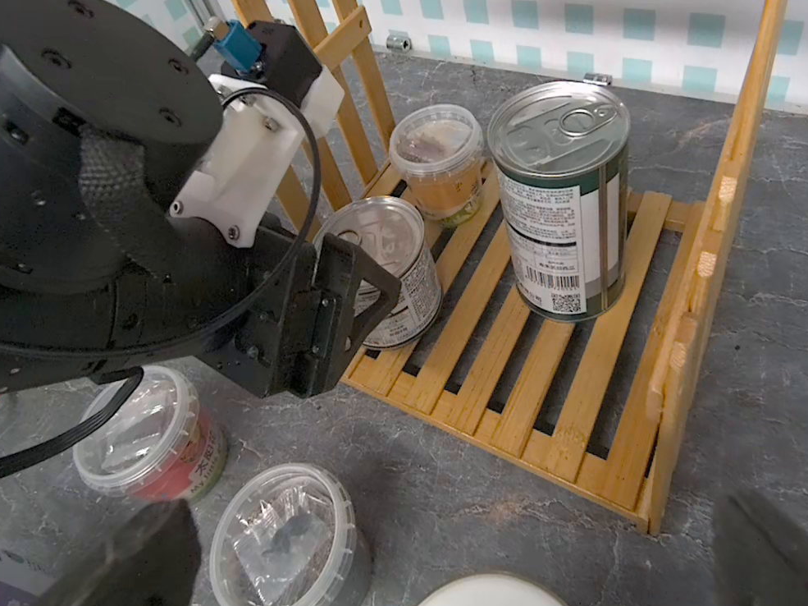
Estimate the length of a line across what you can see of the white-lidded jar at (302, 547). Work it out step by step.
Real size: about 7.2 cm
Edges: (211, 583), (357, 527)
Size in the image = sqrt((357 - 211)^2 + (583 - 527)^2) = 156 px
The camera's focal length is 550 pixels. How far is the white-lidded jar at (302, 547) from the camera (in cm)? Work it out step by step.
Depth = focal length * real size / size in the image = 550 * 7.2 / 156 = 25.4 cm
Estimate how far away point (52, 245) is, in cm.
15.8
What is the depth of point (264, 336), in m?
0.24
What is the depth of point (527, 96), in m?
0.33
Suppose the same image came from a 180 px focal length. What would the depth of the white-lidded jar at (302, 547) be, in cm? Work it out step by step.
Depth = focal length * real size / size in the image = 180 * 7.2 / 156 = 8.3 cm
